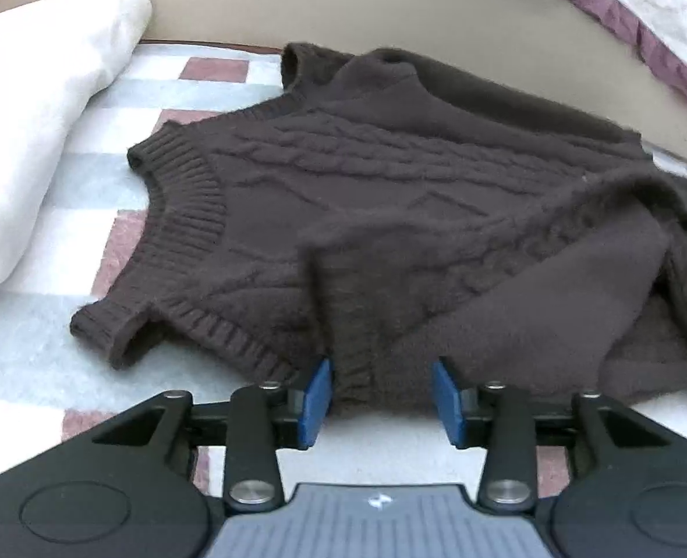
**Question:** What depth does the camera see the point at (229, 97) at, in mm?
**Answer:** Somewhere near 372 mm.

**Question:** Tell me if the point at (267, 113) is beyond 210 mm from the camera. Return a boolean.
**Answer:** true

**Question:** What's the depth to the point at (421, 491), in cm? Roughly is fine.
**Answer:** I'd estimate 6 cm.

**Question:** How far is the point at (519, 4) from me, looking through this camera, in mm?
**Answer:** Roughly 446 mm from the viewpoint.

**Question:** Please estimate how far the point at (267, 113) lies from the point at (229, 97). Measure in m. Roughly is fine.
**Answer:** About 0.07 m apart.

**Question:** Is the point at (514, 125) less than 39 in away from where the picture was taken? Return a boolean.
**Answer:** true

